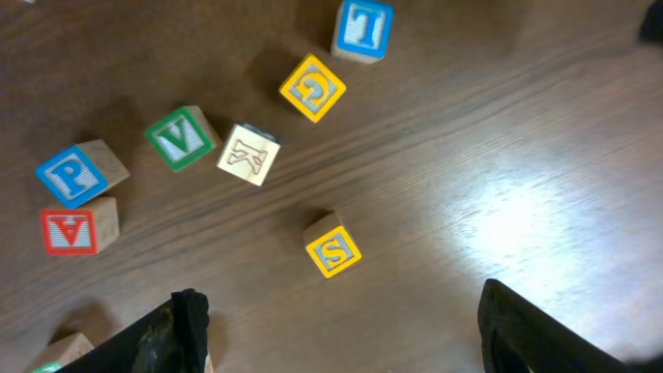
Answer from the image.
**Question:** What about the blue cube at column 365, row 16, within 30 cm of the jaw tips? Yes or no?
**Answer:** yes

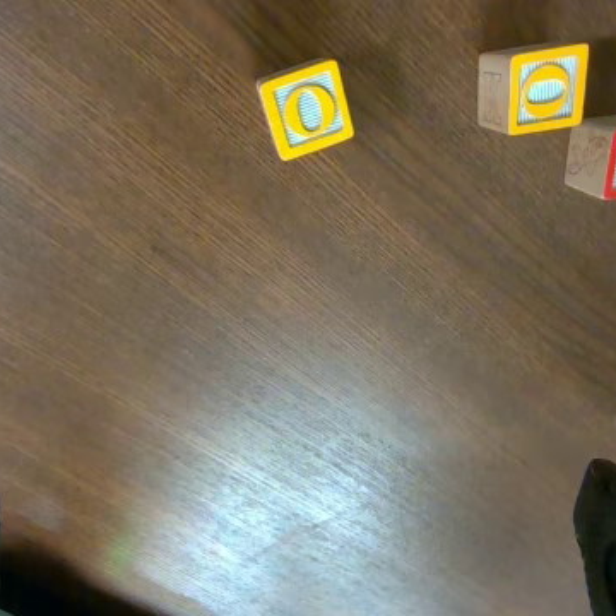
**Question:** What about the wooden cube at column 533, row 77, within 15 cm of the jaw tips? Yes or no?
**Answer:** no

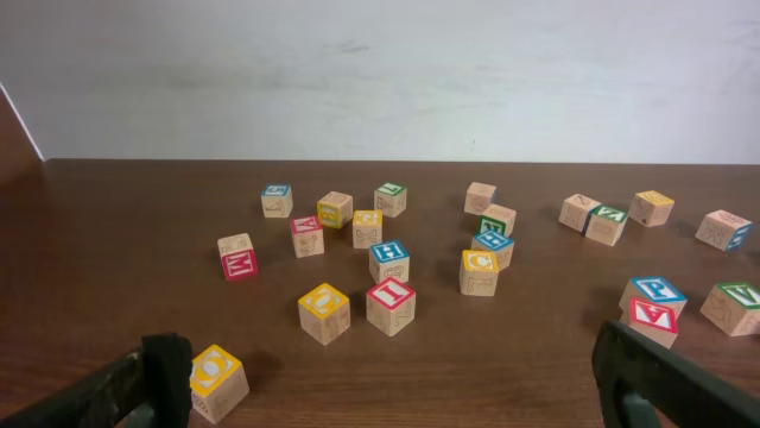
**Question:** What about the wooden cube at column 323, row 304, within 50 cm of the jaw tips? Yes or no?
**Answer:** yes

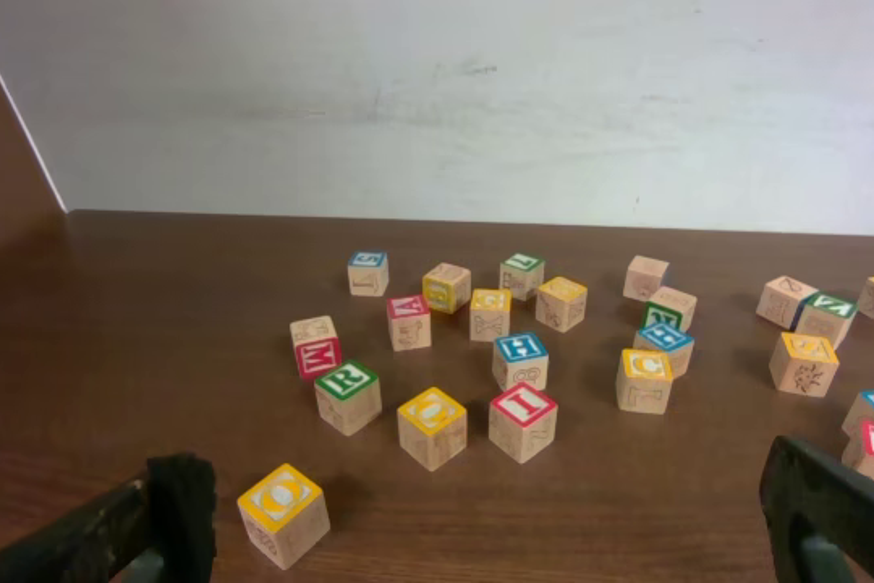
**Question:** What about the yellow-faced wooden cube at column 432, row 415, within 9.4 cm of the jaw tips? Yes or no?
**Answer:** no

